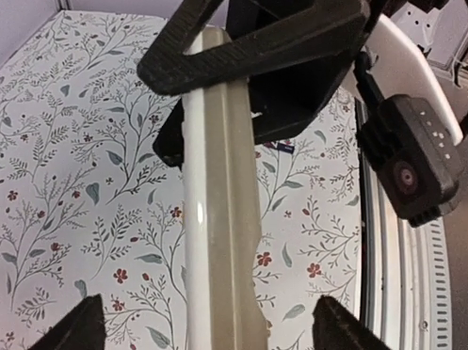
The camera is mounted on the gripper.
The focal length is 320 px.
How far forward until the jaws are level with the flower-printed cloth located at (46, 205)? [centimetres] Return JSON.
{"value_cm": 25.8}
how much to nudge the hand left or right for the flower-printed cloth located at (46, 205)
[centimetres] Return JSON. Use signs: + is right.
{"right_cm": -21.8}
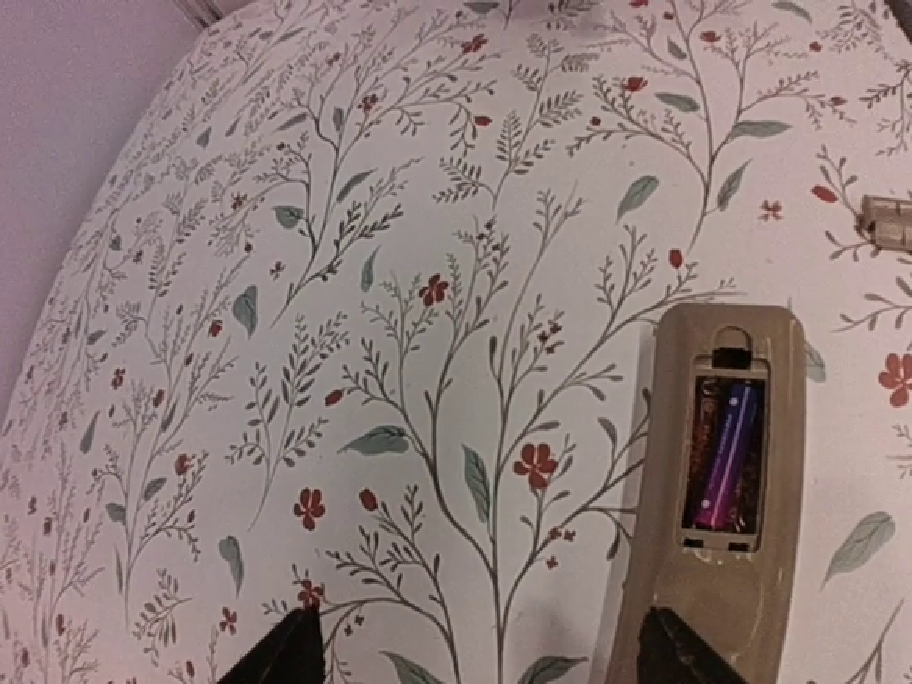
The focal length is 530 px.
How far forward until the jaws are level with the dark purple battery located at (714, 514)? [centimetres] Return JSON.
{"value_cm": 4.2}
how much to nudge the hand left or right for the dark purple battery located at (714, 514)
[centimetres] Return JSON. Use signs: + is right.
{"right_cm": 6.4}
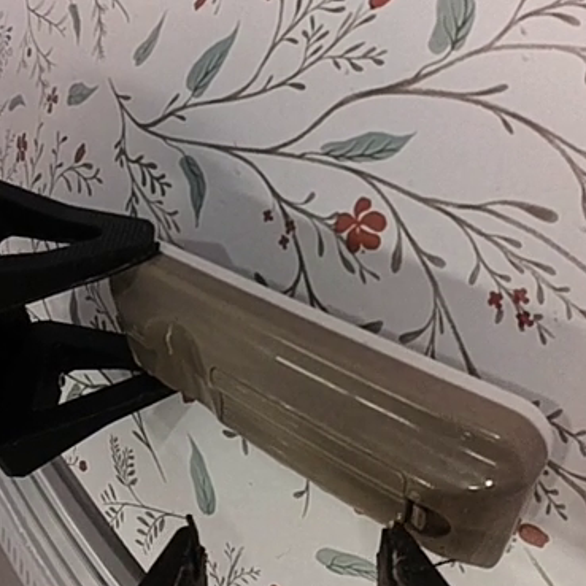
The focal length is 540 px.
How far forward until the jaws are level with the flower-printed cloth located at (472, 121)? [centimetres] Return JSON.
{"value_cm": 6.5}
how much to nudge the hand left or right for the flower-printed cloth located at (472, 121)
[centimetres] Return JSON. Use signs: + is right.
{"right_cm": 4.5}
